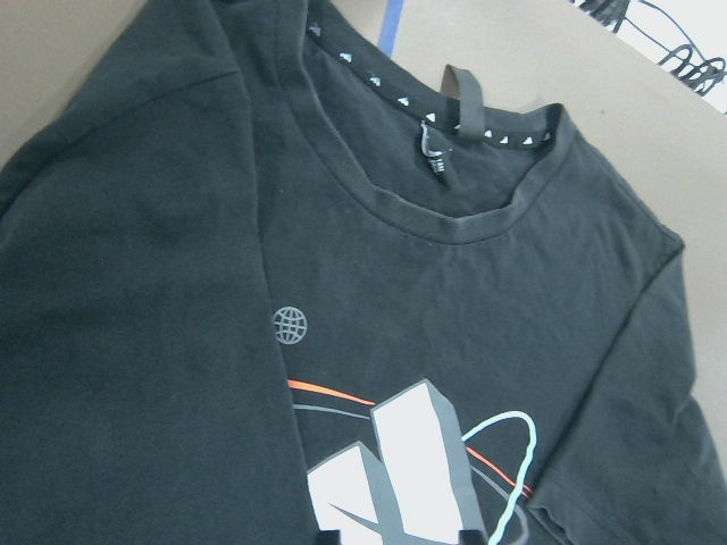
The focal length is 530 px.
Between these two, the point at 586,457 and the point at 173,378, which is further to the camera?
the point at 586,457

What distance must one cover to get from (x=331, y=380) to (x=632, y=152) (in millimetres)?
303

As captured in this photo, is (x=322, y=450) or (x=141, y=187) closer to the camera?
(x=141, y=187)

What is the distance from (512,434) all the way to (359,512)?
0.103 meters

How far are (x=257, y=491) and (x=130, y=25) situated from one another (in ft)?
0.691

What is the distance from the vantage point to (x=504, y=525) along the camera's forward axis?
0.941ft

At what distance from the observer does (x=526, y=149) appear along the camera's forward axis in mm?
345

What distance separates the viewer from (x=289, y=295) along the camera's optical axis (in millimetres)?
250

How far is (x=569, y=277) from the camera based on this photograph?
0.343 m

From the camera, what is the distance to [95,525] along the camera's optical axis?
192 mm

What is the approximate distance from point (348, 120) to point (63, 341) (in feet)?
0.557

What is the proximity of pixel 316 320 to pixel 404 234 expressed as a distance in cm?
7.0

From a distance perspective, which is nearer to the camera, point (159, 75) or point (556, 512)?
point (159, 75)

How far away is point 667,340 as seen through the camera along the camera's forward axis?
1.188 feet

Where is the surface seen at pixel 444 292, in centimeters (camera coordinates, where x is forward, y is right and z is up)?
(29.2, 4.5, -0.9)

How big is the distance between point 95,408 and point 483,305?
0.664 feet

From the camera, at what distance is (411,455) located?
26.7 cm

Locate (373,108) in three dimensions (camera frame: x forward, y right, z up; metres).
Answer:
(0.289, 0.005, 0.091)

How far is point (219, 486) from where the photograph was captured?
216 mm

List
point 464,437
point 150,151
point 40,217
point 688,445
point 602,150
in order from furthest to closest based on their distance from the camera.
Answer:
point 602,150 → point 688,445 → point 464,437 → point 150,151 → point 40,217

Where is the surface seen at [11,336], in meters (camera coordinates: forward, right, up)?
(0.186, -0.124, -0.022)

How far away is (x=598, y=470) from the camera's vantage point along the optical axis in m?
0.311

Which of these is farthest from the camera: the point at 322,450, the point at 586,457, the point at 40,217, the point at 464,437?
the point at 586,457
